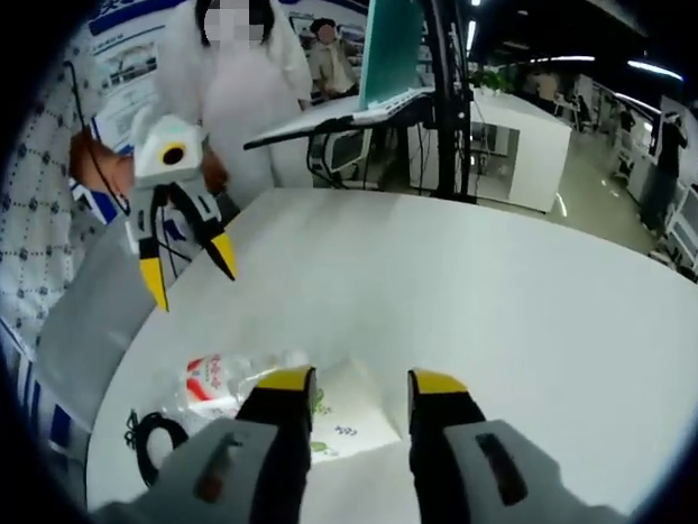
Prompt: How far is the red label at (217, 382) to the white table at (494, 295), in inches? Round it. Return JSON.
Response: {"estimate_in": 11}

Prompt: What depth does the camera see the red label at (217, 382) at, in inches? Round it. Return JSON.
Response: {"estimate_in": 6}

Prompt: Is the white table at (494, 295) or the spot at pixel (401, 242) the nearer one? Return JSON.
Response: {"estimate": "white table at (494, 295)"}

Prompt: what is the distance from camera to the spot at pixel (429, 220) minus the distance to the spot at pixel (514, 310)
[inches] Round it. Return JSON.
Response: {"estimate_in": 5}

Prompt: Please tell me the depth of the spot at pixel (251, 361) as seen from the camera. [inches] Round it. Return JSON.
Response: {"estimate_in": 7}

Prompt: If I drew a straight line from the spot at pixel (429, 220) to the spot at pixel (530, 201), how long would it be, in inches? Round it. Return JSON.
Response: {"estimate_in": 66}

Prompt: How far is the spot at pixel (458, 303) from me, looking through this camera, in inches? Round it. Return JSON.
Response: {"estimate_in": 9}

